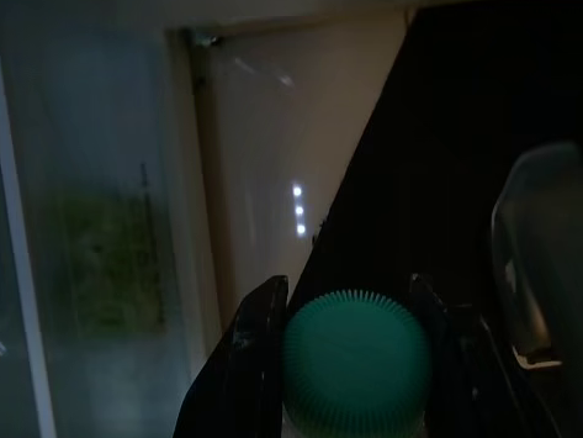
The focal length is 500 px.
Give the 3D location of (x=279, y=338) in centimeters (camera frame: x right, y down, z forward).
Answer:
(-0.2, 2.1, 8.5)

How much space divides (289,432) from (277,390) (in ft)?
0.064

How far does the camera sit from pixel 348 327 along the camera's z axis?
0.294 ft

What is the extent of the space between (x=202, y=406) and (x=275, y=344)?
0.016 meters

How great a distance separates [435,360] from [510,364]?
0.58 inches

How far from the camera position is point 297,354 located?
87 mm

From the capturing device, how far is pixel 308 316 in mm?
92

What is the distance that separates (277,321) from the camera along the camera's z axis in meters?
0.088

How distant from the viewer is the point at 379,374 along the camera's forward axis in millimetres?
84

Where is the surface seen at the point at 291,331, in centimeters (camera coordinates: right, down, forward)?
(0.0, 2.1, 9.1)

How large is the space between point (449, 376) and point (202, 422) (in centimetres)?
4.0

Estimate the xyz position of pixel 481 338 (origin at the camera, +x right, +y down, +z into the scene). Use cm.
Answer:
(3.1, 2.0, 7.9)

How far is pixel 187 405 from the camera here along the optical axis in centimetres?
7.3

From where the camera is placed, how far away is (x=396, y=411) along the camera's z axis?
82 millimetres

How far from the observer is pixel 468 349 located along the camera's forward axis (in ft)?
0.250

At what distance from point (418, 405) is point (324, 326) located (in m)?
0.021

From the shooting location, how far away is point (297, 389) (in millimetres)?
85
